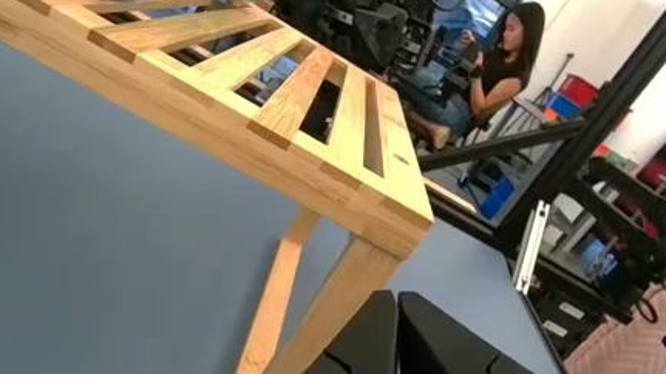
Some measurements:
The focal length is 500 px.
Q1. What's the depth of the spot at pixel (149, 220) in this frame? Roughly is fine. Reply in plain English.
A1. About 401 millimeters from the camera.

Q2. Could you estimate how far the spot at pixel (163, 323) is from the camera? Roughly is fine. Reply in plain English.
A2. Looks like 312 millimeters.

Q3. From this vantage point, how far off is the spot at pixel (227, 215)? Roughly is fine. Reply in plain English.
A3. I'd say 474 millimeters.

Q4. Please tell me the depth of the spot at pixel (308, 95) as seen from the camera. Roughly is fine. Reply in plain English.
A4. Estimated at 236 millimeters.

